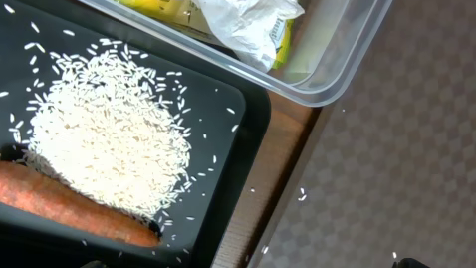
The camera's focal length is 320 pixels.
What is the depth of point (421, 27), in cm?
26.1
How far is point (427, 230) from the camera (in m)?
0.314
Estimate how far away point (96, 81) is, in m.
0.226
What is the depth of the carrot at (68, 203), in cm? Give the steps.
Actual size ≈ 2.3 cm
Edge pixels: (62, 223), (73, 191)
Size in the image = √((73 − 62)² + (223 − 191)²) = 34 px
Distance = focal length × actual size / size in the image = 320 × 2.3 / 34 = 21.6 cm
